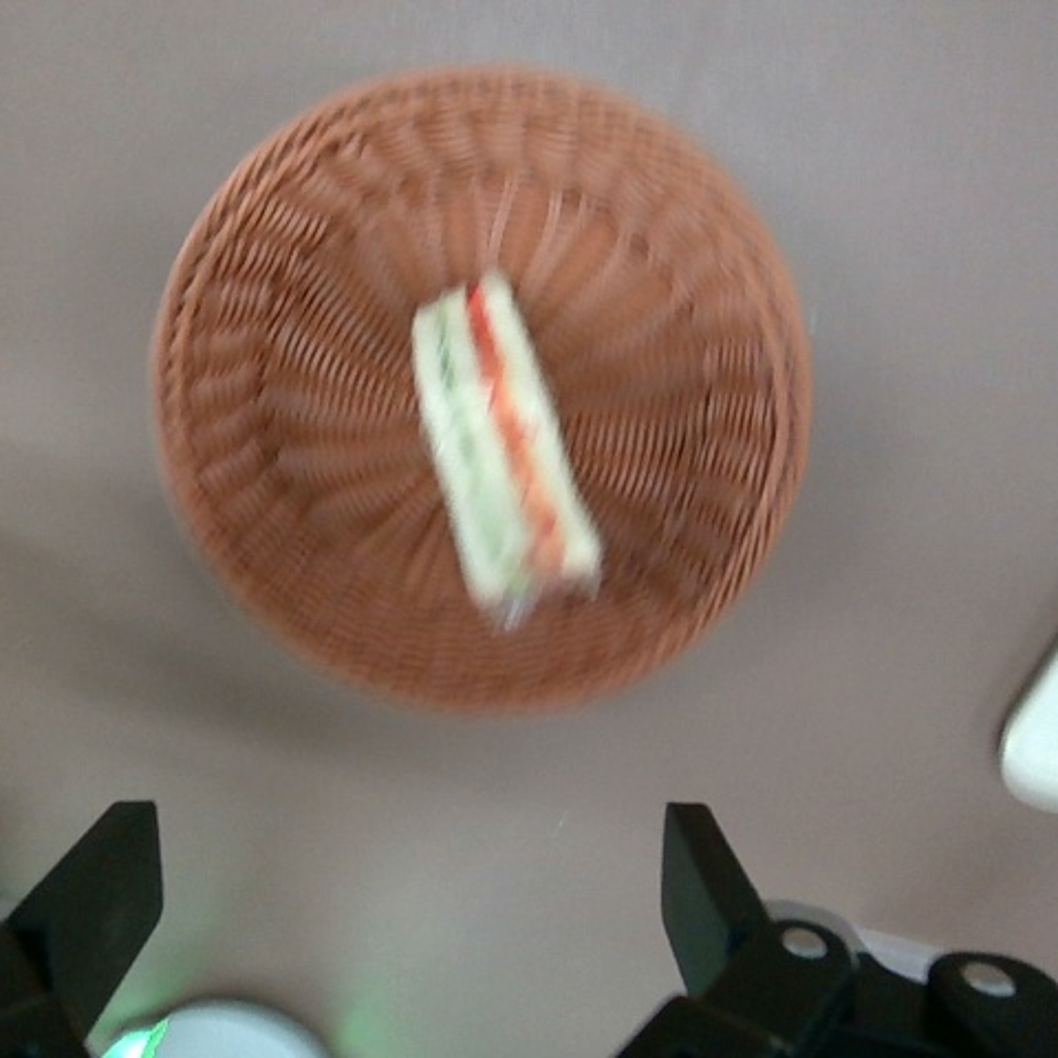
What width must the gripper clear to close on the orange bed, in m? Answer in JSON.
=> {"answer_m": null}
Would you say the sandwich is wider than 0.03 m? Answer in JSON.
=> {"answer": true}
Camera distance of the basket at (x=278, y=444), in m? Answer in JSON.
=> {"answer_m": 0.440}
